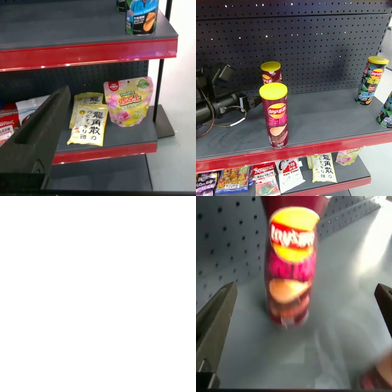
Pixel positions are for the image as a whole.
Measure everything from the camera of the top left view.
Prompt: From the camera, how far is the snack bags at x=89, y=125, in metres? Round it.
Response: Its depth is about 0.72 metres.

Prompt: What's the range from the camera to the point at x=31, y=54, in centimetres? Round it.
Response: 37 centimetres.

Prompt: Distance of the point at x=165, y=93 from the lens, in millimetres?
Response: Roughly 1541 millimetres from the viewpoint.

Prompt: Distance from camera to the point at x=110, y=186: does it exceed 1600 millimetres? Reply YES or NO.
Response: NO

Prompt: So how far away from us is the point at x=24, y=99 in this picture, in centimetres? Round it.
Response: That's 91 centimetres.

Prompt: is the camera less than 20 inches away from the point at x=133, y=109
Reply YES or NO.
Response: NO

